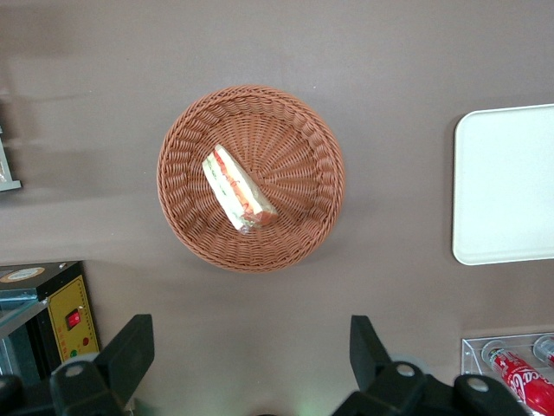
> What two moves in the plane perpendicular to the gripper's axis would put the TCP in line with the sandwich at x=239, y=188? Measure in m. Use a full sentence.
The gripper should go 0.043 m to the left and 0.033 m up.
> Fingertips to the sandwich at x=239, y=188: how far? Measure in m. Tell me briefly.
The sandwich at x=239, y=188 is 0.334 m away.
